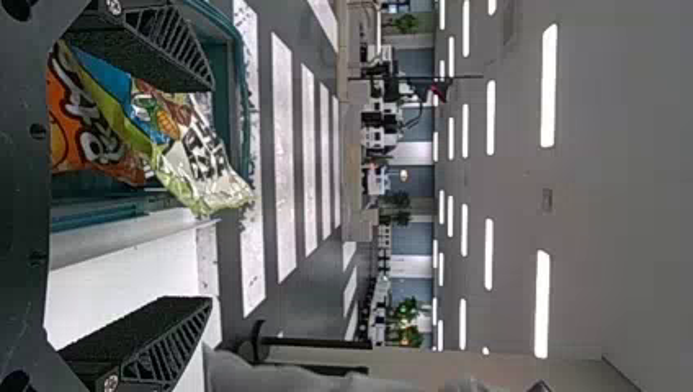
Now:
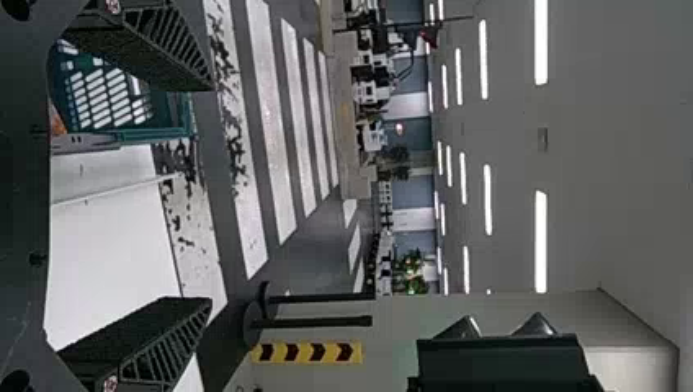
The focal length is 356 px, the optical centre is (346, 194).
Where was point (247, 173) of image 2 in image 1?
[255, 209]
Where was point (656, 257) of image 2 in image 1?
[663, 332]
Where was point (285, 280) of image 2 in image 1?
[279, 320]
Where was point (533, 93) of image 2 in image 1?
[539, 155]
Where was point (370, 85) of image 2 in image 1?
[378, 131]
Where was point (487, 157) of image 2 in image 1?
[490, 212]
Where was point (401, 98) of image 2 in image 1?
[406, 146]
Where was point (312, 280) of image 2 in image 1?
[306, 322]
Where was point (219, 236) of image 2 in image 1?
[222, 270]
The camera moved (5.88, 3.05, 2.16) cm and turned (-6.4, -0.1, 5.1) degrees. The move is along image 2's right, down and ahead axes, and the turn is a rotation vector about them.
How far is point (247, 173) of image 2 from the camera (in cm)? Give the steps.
In image 1: (255, 209)
Lens distortion: small
Without the rotation = (255, 209) rotated by (6.4, 0.1, -5.1) degrees = (256, 177)
Shift in x = 256 − 247 = 9 px, too small to triangulate
Depth ≈ 269.5 cm
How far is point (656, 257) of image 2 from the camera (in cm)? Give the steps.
In image 1: (663, 332)
Lens distortion: small
Without the rotation = (663, 332) rotated by (6.4, 0.1, -5.1) degrees = (663, 261)
Shift in x = 663 − 656 = 7 px, too small to triangulate
Depth ≈ 220.4 cm
